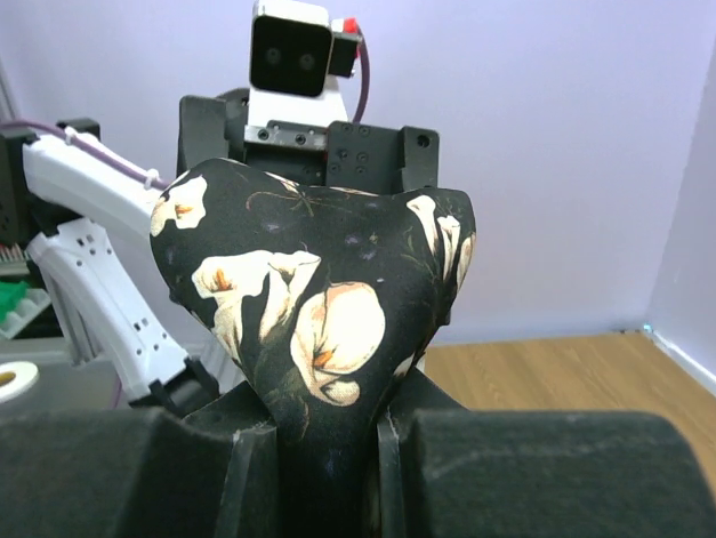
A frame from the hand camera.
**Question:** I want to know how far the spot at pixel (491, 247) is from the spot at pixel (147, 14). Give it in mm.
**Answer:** 626 mm

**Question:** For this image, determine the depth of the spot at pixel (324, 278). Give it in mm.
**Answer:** 79 mm

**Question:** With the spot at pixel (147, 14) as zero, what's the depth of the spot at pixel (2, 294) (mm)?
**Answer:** 1301 mm

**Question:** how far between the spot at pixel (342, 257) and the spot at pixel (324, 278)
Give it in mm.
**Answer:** 6 mm

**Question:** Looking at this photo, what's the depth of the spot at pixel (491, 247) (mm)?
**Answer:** 777 mm

